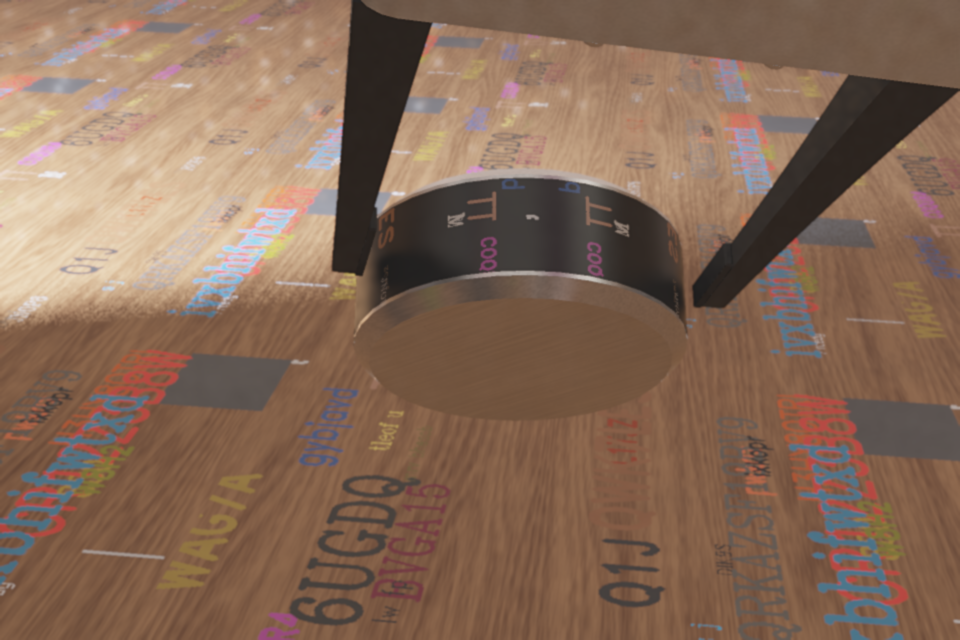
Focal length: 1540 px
(1) Say how much deeper the spot at pixel <517, 432> sits than the can at <521, 296>. Answer in m.
Solution: Looks like 0.341 meters.
(2) Is the spot at pixel <803, 523> farther from the camera than the spot at pixel <571, 3>? Answer yes or no.
Solution: yes
(3) Please verify whether the lens is less than 0.2 meters from the spot at pixel <527, 393>. Answer yes or no.
Solution: no
(4) Camera-wise, the spot at pixel <662, 593> or the spot at pixel <658, 276>, which is closer?
Solution: That's the spot at pixel <658, 276>.
(5) In this picture, how far from the camera is the spot at pixel <436, 408> in m?
Solution: It's 0.419 meters away.
(6) How far are the spot at pixel <662, 593> and the spot at pixel <803, 523> from each other in m?
Solution: Close to 0.087 meters.
